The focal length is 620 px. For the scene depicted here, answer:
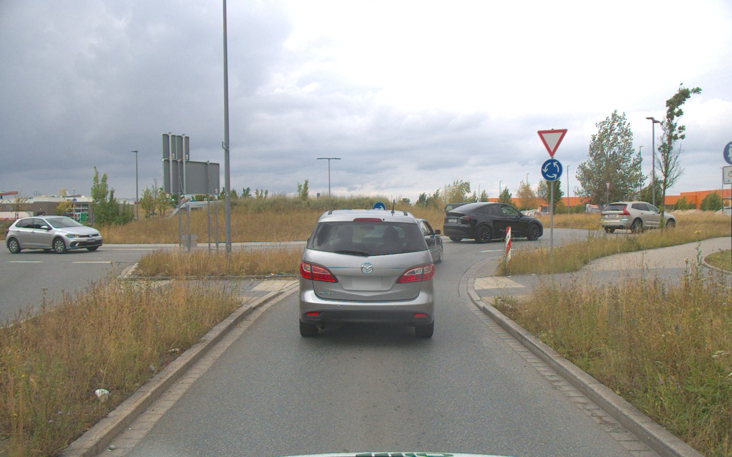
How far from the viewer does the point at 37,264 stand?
20403mm

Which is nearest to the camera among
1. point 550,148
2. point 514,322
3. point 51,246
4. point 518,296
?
point 514,322

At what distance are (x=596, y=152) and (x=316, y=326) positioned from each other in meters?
62.2

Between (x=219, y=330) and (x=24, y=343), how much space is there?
2355 mm

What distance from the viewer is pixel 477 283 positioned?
13.4m

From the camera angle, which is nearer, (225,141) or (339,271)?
(339,271)

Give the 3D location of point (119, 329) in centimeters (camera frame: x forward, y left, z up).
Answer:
(595, 244, -96)

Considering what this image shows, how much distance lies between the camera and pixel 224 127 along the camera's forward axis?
16.0 meters

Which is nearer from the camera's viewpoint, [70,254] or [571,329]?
[571,329]

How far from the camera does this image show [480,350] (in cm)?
723

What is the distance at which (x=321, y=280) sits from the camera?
7324mm

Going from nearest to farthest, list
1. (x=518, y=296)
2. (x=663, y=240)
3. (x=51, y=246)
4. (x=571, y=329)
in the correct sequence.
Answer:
(x=571, y=329) < (x=518, y=296) < (x=663, y=240) < (x=51, y=246)

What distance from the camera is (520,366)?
21.6 feet

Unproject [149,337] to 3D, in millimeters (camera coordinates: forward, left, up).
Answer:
(6024, 2177, -1055)

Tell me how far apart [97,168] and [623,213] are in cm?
5557

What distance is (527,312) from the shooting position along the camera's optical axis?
8891mm

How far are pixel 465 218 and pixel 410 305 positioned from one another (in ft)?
58.4

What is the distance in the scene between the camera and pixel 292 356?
7.04 metres

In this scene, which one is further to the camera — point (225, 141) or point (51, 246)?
point (51, 246)

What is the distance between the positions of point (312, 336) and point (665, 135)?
22.9m

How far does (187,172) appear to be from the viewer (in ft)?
55.7

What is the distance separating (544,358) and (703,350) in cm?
209

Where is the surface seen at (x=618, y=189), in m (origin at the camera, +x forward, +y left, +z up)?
(63.28, -25.30, 3.42)
